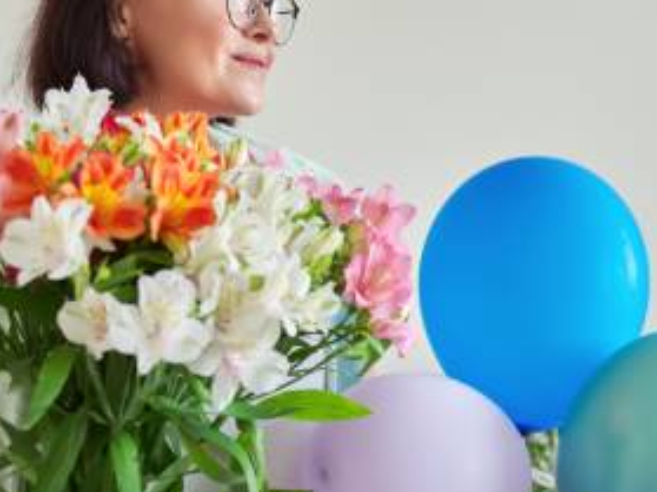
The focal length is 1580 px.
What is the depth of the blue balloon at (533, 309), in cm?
134.5
